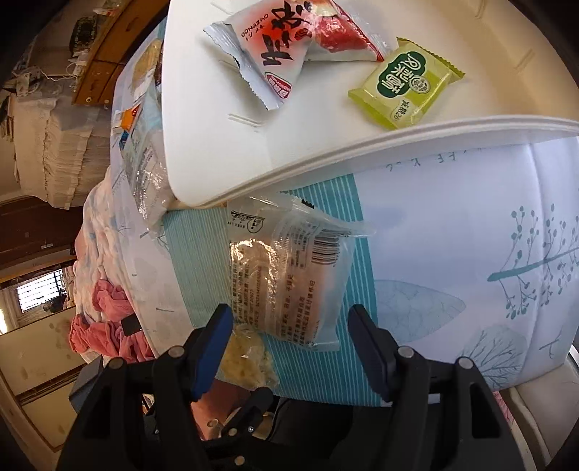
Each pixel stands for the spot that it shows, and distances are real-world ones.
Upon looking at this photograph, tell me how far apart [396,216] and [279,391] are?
21.6 centimetres

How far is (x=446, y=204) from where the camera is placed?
110 millimetres

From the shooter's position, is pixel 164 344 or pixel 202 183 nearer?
pixel 202 183

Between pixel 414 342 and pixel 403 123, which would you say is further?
pixel 414 342

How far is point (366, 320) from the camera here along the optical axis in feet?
0.310

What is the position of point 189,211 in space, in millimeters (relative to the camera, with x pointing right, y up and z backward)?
(-106, 40, -213)

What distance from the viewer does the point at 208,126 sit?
10.3cm

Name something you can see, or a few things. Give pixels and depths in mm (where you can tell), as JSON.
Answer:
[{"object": "white bin", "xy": [326, 159]}, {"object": "green biscuit pack", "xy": [405, 83], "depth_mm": 86}, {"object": "red-and-white sachet", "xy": [286, 40]}]

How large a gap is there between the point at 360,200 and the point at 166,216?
22.1 cm

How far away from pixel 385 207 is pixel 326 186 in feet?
0.136

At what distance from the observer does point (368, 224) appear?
137mm

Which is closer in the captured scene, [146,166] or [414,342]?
[414,342]

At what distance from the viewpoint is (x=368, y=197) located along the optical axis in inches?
5.24

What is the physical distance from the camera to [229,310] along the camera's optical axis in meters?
0.111

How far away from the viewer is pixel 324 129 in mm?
132

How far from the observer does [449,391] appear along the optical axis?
0.177 ft

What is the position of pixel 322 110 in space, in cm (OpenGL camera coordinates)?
(2.2, 9.6, -13.0)

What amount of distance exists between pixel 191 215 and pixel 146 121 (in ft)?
0.358
